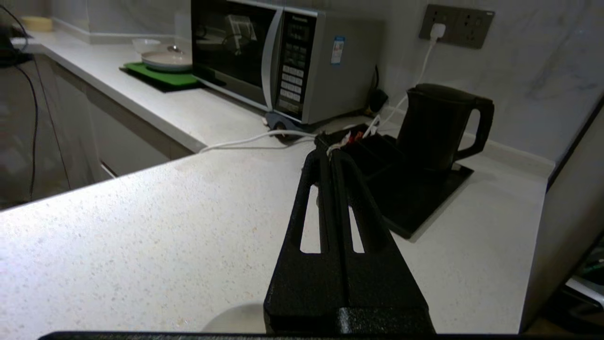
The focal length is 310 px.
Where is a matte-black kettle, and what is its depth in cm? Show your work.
Location: (441, 105)
Edge pixels: (404, 121), (487, 139)
Size in pixels = sqrt((487 - 404)^2 + (139 - 121)^2) = 85 px
Physical size ≈ 18.2 cm
Depth = focal length * physical size / size in pixels = 310 * 18.2 / 85 = 66.4 cm
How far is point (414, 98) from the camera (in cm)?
63.7
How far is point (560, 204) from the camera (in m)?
0.810
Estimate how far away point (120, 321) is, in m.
0.315
